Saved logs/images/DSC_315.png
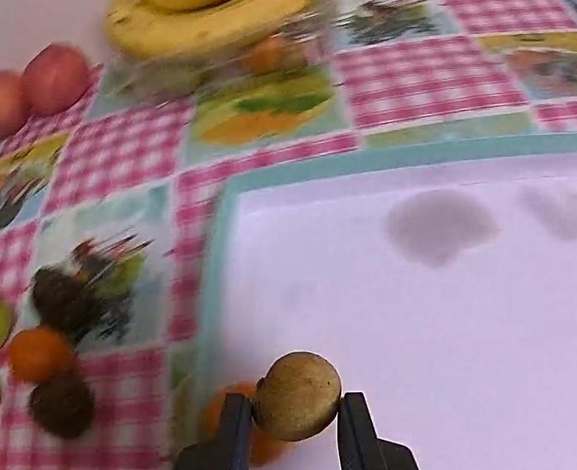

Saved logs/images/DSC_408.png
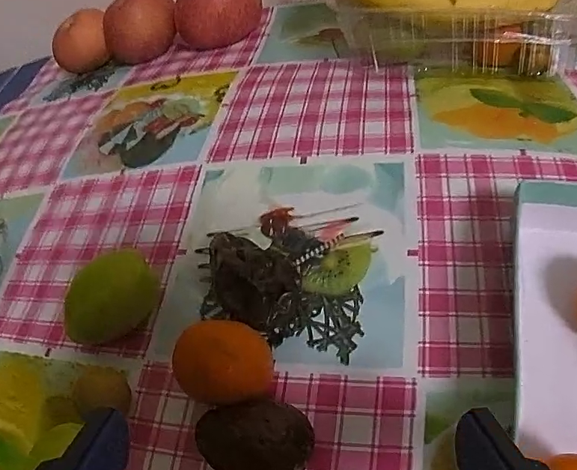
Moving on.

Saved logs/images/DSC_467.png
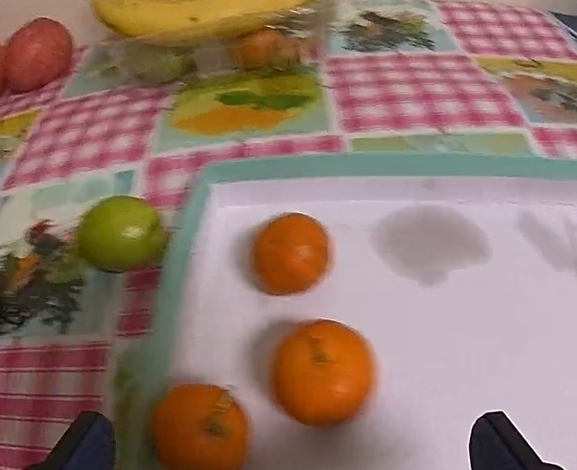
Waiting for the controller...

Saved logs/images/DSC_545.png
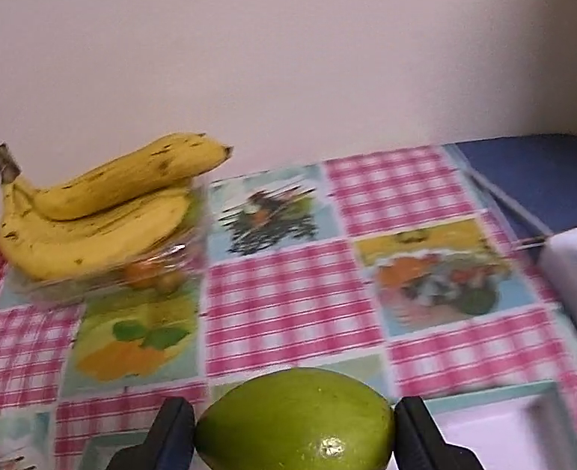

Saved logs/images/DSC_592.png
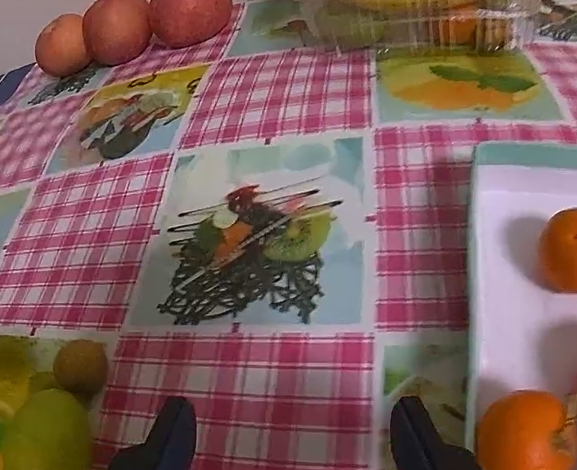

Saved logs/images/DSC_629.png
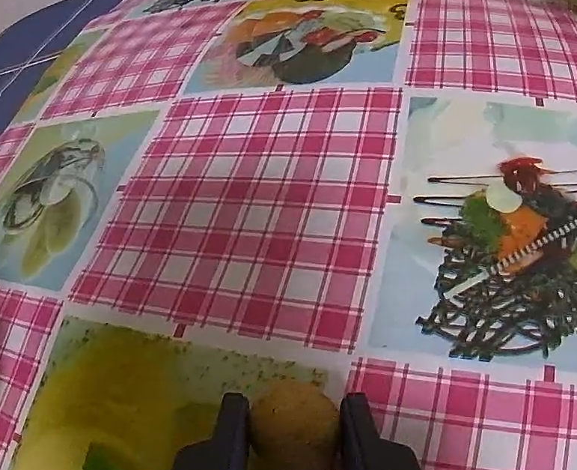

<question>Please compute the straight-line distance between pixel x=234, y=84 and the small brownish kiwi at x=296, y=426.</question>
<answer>18.2cm.</answer>
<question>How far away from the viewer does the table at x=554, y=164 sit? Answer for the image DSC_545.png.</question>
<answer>43.3cm.</answer>
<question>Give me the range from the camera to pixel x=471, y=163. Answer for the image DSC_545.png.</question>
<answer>44.3cm.</answer>
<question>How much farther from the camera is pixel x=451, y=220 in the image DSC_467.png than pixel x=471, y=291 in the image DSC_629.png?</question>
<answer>8.6cm.</answer>
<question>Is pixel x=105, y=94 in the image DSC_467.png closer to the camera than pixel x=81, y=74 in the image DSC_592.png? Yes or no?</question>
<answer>Yes.</answer>
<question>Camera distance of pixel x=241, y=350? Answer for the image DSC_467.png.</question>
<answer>18.9cm.</answer>
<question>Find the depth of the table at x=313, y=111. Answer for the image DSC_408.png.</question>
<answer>28.2cm.</answer>
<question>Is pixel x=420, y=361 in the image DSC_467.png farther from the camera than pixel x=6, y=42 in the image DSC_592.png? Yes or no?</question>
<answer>No.</answer>
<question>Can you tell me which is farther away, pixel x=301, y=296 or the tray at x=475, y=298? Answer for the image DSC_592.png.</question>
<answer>Pixel x=301, y=296.</answer>
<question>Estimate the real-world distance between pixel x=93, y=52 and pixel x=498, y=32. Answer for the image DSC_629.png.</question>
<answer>28.6cm.</answer>
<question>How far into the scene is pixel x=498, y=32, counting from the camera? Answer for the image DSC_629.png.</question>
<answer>20.9cm.</answer>
